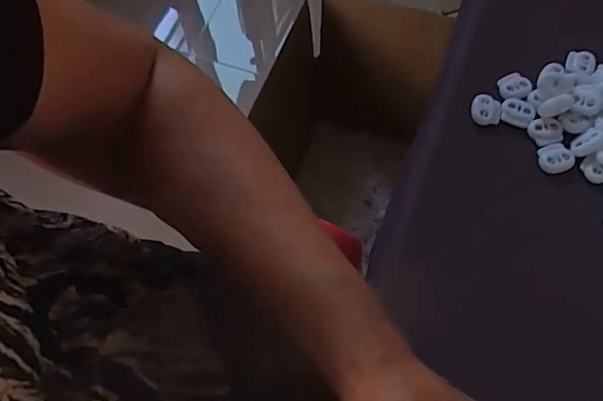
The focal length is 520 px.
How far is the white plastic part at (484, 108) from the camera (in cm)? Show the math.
Endpoints: (485, 94), (485, 125)
Actual size ≈ 2.1 cm
Size in the image = 125 - 94 = 31 px
Depth = focal length * actual size / size in the image = 520 * 2.1 / 31 = 35.2 cm
